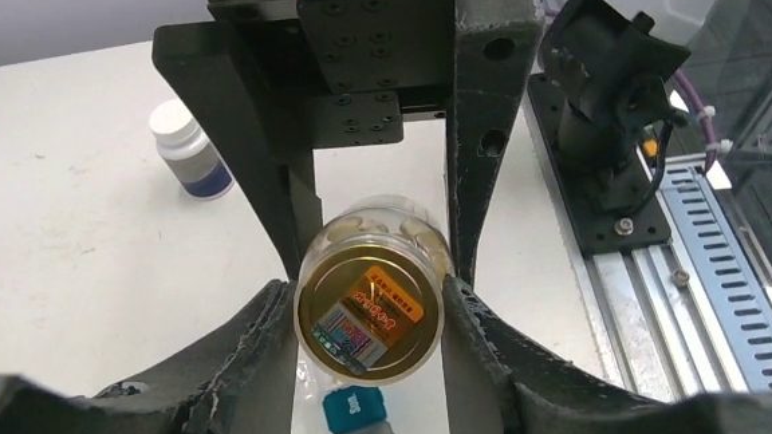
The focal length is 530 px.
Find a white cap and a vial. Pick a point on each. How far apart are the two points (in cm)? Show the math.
White cap: at (173, 123), depth: about 42.3 cm
Vial: at (185, 146), depth: about 43.2 cm
Gap across the image: about 1.8 cm
Depth gap = 43.2 - 42.3 = 0.9 cm
Distance = sqrt(gap across the image^2 + depth gap^2) = sqrt(1.8^2 + 0.9^2) = 2.0 cm
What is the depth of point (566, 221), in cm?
43.1
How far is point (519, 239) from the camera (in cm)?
42.4
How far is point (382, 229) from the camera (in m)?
0.14
